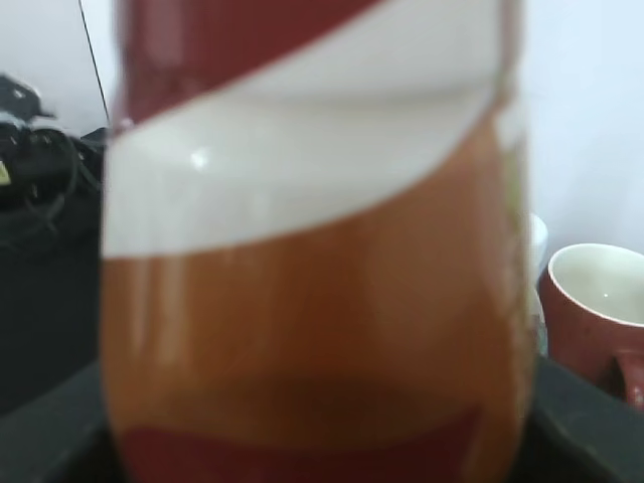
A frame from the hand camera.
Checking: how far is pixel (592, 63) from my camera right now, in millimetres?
Estimated at 410 millimetres.
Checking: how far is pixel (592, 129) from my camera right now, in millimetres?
Estimated at 430 millimetres.
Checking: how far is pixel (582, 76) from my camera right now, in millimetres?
Estimated at 418 millimetres.
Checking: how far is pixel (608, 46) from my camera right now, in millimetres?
Estimated at 400 millimetres.
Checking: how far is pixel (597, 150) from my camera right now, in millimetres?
Estimated at 435 millimetres.
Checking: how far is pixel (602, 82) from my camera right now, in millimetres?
Estimated at 411 millimetres.
